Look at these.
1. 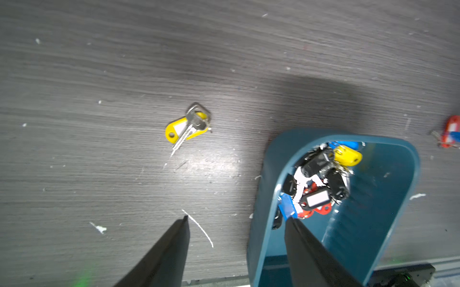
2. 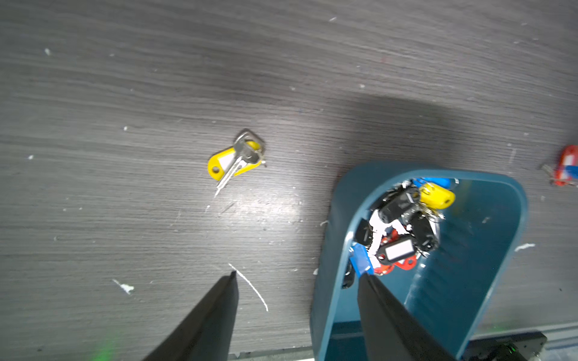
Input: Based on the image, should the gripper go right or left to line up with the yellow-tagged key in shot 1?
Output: Right
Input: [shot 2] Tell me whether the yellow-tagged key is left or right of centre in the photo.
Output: Right
